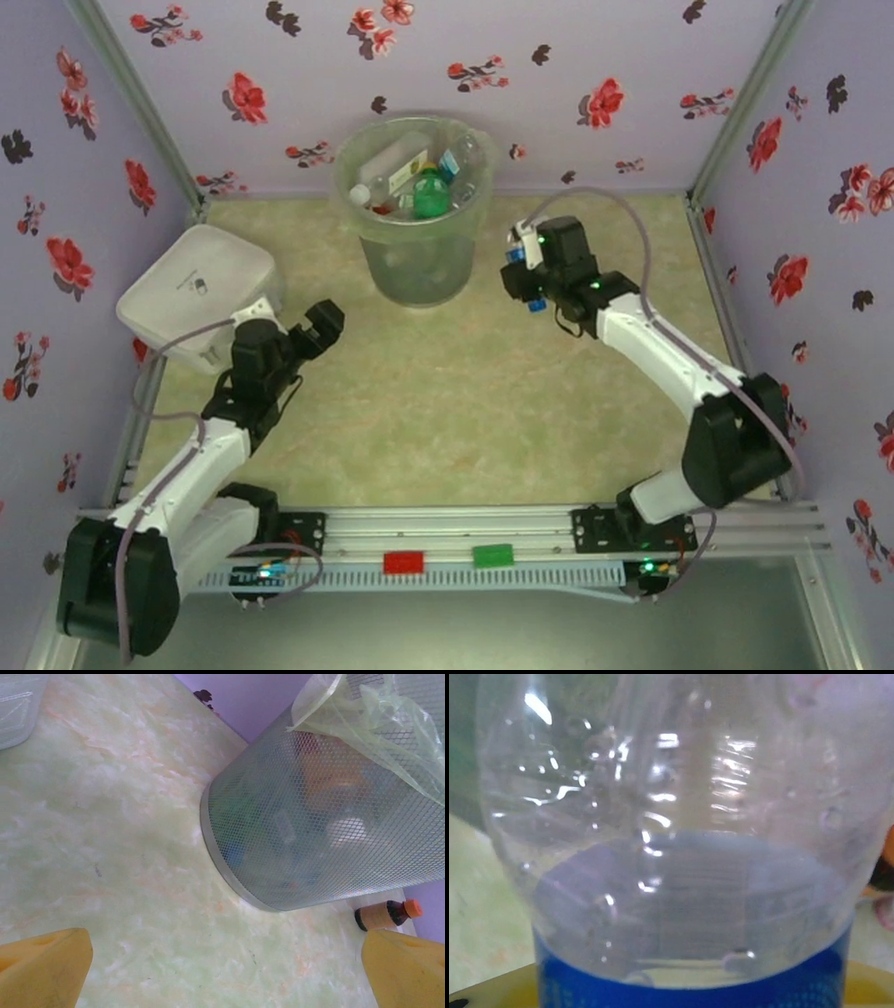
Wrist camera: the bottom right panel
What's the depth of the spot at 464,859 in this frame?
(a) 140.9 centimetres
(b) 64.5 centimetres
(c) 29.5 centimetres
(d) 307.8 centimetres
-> c
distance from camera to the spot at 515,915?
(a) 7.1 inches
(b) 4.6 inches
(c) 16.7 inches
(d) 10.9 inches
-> d
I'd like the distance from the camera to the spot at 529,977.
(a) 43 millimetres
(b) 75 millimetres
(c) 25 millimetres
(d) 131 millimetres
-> b
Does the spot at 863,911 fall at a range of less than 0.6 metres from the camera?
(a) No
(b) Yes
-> b
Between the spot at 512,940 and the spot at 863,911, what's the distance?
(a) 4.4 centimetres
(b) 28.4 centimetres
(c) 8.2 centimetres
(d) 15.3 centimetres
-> b
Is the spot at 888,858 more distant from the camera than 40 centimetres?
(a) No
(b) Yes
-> a
